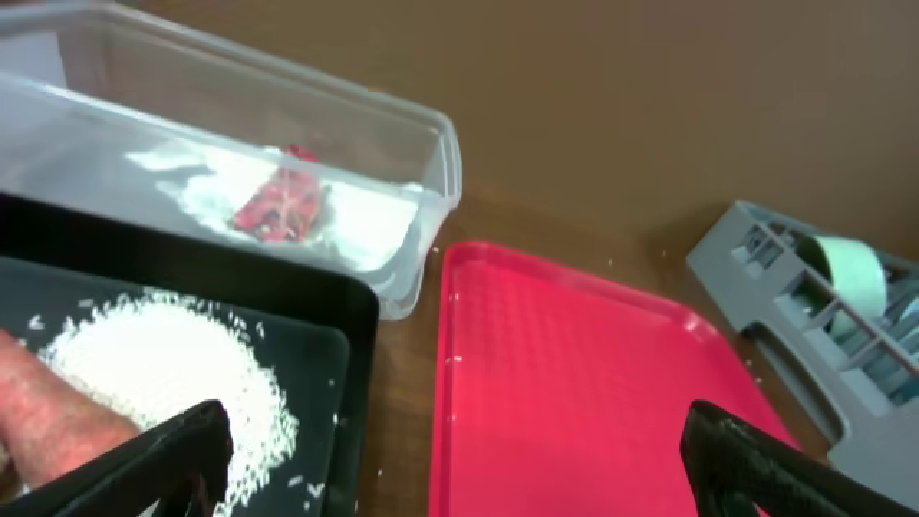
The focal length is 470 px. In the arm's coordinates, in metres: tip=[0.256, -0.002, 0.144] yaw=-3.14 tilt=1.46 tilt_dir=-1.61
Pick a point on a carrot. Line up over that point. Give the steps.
Carrot: pixel (59, 430)
Where the gripper would land: below the picture
Error right in the picture ≈ -0.122 m
Error up in the picture ≈ 0.054 m
Picture right, in the arm's axes = (cos(yaw), sin(yaw)) = (cos(-3.14), sin(-3.14)) = (-1.000, -0.002)
Picture up, in the arm's axes = (-sin(yaw), cos(yaw)) = (0.002, -1.000)
Move = error right · picture right + error up · picture up = -0.122 · (-1.000, -0.002) + 0.054 · (0.002, -1.000) = (0.122, -0.054) m
Target = tip + move = (0.256, -0.002) + (0.122, -0.054) = (0.378, -0.056) m
Distance to move = √(0.122² + (-0.054)²) = 0.133 m
Lined up before the move (within 0.02 m)? 0.133 ≥ 0.02, so no
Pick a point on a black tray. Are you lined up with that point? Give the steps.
Black tray: pixel (65, 246)
Where the gripper would land: below the picture
Error right in the picture ≈ -0.200 m
Error up in the picture ≈ 0.173 m
Picture right, in the arm's axes = (cos(yaw), sin(yaw)) = (cos(-3.14), sin(-3.14)) = (-1.000, -0.002)
Picture up, in the arm's axes = (-sin(yaw), cos(yaw)) = (0.002, -1.000)
Move = error right · picture right + error up · picture up = -0.200 · (-1.000, -0.002) + 0.173 · (0.002, -1.000) = (0.200, -0.173) m
Target = tip + move = (0.256, -0.002) + (0.200, -0.173) = (0.456, -0.175) m
Distance to move = √(0.200² + (-0.173)²) = 0.264 m
Lined up (within 0.02 m)? 0.264 ≥ 0.02, so no
